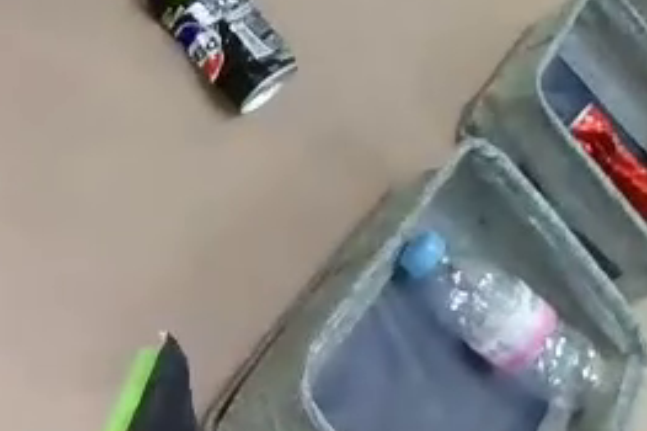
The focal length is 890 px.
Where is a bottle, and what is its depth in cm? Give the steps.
Location: (483, 304)
Endpoints: (475, 348), (528, 287)
Apparent size = √((528 − 475)² + (348 − 287)²) = 81 px
True size ≈ 5.5 cm
Depth = focal length × true size / apparent size = 890 × 5.5 / 81 = 60.4 cm
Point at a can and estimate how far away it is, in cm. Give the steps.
Location: (205, 8)
Endpoints: (188, 55), (253, 3)
Apparent size = √((253 − 188)² + (55 − 3)²) = 83 px
True size ≈ 5.7 cm
Depth = focal length × true size / apparent size = 890 × 5.7 / 83 = 61.1 cm
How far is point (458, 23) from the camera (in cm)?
83.8
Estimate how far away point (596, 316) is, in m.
0.645
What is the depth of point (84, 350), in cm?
44.2
